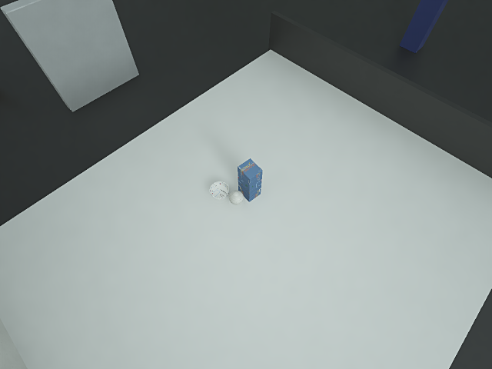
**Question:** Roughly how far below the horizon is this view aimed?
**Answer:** 58°

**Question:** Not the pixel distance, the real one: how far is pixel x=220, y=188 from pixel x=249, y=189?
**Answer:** 5 in

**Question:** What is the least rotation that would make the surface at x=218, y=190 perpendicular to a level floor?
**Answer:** 89°

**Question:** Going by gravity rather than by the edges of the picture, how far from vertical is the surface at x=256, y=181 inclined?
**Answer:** 0°

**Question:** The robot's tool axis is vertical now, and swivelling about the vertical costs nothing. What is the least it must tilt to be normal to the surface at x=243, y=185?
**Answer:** 90°

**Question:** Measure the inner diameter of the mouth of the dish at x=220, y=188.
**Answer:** 2 in

